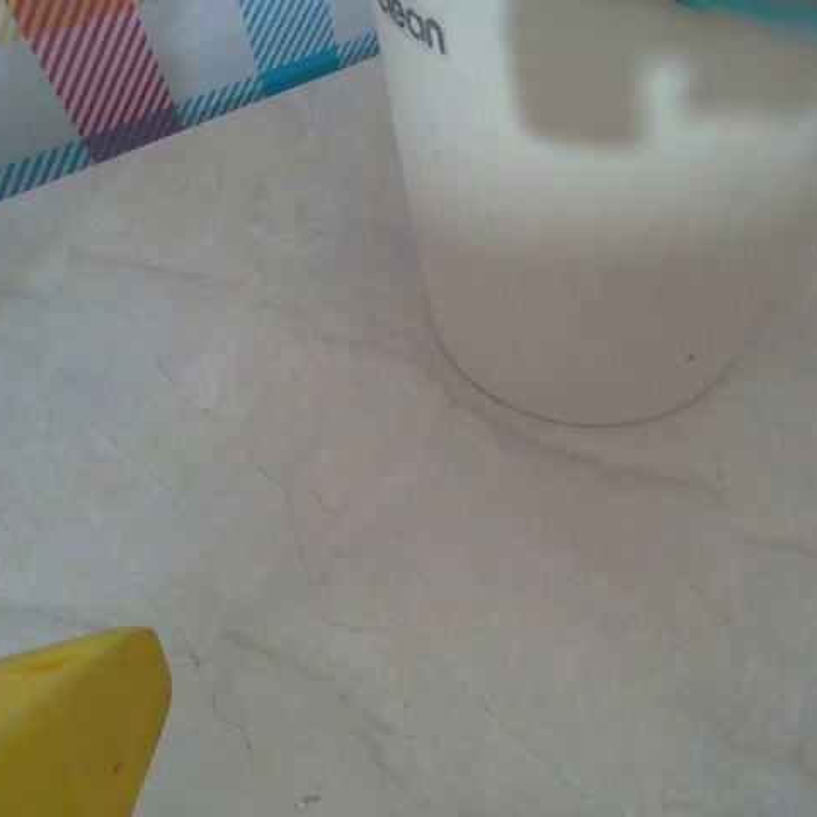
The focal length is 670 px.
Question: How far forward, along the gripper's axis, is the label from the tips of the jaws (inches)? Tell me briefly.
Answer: 7.2 inches more.

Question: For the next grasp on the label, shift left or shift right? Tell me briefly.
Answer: Easy: left.

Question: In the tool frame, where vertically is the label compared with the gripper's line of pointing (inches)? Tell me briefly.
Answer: 3.5 inches up in the wrist view.

